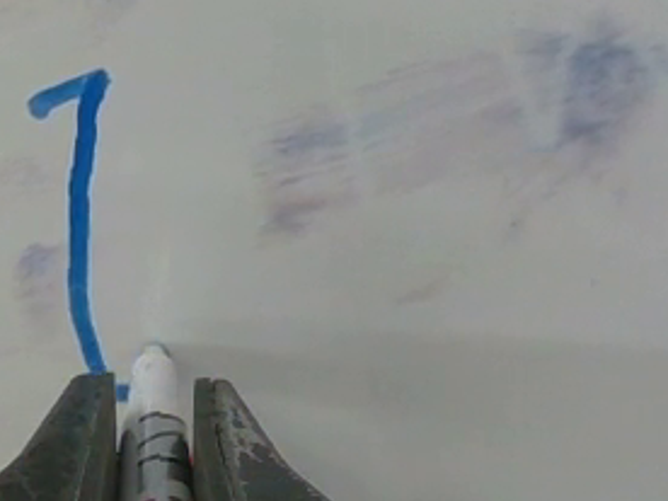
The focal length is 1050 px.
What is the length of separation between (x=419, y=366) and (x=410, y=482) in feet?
0.07

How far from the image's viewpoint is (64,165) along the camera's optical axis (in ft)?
0.53

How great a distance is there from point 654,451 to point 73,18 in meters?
0.12

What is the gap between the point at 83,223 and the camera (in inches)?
6.42

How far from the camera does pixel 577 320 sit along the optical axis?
0.18 m

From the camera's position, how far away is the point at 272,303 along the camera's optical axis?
0.555 feet

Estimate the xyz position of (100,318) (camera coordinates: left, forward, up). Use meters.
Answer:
(0.038, 0.168, -0.011)

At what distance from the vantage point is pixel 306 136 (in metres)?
0.16

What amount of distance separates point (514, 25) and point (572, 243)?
0.120 ft

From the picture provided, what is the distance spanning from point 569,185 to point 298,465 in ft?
0.21

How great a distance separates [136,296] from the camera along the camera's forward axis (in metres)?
0.17

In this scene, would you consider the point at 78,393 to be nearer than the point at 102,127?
Yes

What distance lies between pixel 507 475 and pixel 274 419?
4.3cm

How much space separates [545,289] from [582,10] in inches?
1.74

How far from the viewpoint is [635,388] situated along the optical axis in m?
0.19

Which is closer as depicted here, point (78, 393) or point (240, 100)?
point (78, 393)

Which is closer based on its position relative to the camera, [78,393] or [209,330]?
[78,393]

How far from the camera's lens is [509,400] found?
0.18m

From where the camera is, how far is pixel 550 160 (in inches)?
6.56

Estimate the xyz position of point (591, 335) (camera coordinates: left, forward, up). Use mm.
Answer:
(-41, 181, -14)

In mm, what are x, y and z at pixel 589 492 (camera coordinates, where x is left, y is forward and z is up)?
(-44, 194, -42)
